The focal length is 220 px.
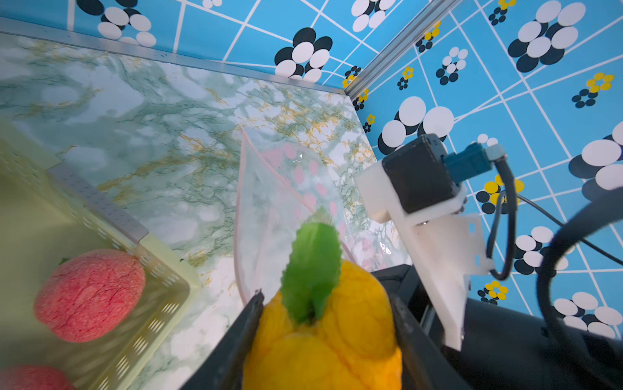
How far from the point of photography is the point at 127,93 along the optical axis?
0.298m

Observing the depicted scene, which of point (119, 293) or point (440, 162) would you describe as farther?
point (119, 293)

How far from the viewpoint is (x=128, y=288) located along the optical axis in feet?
0.618

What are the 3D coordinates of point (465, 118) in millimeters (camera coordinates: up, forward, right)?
(156, 562, 369)

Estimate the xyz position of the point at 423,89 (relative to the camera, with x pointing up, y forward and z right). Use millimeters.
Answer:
(250, 622, 290)

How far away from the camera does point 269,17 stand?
0.410 m

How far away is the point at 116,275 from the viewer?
0.607 feet

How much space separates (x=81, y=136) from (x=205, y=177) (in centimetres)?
13.4

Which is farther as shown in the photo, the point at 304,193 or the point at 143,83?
the point at 304,193

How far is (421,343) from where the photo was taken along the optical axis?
6.9 centimetres

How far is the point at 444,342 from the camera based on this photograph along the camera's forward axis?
107mm

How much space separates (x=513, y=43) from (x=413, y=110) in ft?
0.796

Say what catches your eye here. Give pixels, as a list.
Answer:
- green leaf (311, 266)

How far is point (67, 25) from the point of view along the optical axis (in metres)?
0.296

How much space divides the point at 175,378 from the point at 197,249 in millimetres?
124

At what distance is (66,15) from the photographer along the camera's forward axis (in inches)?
11.34

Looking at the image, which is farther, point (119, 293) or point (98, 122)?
point (98, 122)

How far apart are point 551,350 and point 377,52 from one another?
0.695 m
